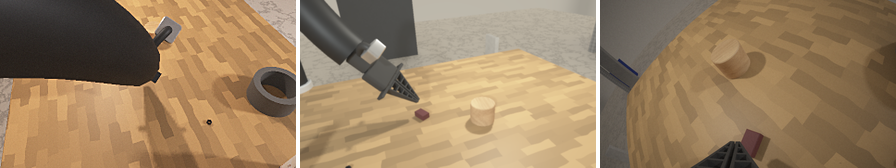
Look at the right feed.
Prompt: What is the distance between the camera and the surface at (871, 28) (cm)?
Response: I'd say 18.3 centimeters.

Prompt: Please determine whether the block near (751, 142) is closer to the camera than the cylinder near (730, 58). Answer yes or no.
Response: Yes

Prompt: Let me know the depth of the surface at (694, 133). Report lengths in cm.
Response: About 22.5 centimeters from the camera.

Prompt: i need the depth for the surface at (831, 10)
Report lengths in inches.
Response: 9.7 inches, roughly.

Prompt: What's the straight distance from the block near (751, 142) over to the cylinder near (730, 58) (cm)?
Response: I'd say 12.3 centimeters.

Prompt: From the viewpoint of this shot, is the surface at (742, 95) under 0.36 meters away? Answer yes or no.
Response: Yes

